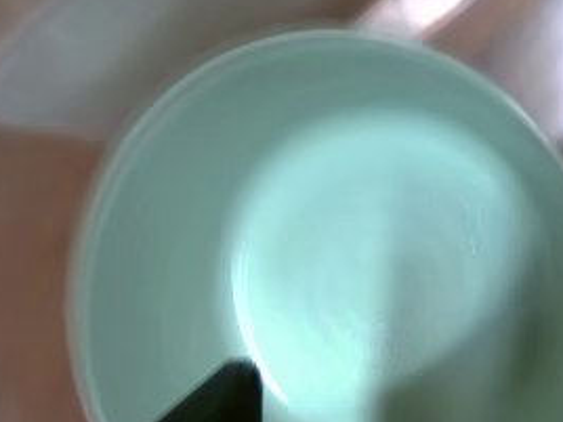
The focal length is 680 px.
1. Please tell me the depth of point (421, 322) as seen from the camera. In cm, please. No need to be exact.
Point (421, 322) sits 18 cm from the camera.
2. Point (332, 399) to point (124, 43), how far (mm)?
The direct distance between point (332, 399) and point (124, 43) works out to 129 mm.
